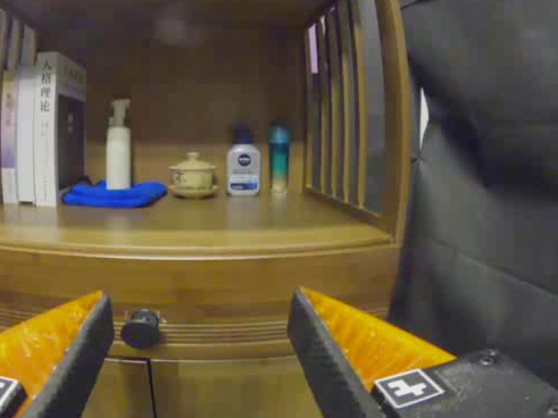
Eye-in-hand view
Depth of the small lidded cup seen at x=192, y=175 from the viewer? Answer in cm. 60
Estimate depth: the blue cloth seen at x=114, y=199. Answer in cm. 52
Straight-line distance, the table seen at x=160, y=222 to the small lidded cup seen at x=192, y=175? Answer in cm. 17
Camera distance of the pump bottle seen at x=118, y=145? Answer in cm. 59
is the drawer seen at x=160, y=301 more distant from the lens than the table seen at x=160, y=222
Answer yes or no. No.
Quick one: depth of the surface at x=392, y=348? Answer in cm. 11
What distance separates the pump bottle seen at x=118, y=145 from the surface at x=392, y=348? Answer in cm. 61
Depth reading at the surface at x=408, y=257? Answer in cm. 108
